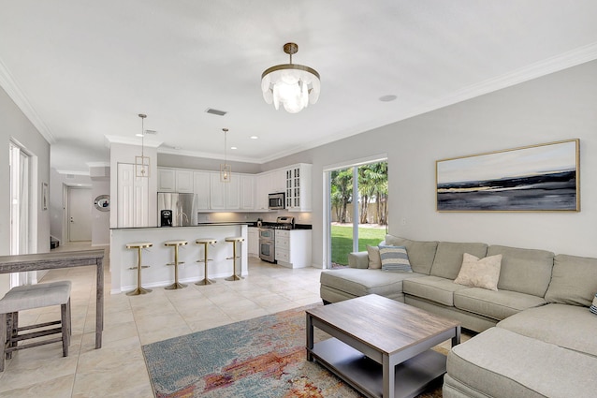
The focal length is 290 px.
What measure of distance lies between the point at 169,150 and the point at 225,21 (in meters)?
5.38

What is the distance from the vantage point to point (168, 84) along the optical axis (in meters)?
3.46

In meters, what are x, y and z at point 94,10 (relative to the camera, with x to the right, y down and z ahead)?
(-1.51, -1.39, 2.16)

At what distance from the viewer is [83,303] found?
159 inches

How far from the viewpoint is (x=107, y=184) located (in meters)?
10.5

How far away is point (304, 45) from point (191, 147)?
5.01m

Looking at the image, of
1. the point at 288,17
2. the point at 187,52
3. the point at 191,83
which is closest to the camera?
the point at 288,17

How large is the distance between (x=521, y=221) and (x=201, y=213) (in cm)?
680

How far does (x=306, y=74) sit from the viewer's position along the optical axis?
241cm

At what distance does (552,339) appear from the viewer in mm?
1949

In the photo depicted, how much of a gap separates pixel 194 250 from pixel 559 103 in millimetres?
5443

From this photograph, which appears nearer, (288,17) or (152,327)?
(288,17)

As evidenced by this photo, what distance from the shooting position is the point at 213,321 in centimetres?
336

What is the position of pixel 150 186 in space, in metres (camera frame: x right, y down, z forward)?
(-3.18, -0.26, 6.27)

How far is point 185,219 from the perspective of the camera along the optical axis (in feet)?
21.9

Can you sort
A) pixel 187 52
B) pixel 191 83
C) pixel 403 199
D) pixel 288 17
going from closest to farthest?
pixel 288 17 < pixel 187 52 < pixel 191 83 < pixel 403 199

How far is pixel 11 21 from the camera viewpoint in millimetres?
2285

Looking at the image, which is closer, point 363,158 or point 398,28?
point 398,28

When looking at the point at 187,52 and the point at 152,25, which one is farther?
the point at 187,52

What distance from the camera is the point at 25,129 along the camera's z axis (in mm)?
4281

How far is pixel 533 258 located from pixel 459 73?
82.3 inches

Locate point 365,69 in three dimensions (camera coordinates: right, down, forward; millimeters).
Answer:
(711, -1374, 3107)

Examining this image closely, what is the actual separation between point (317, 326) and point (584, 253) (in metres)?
2.66
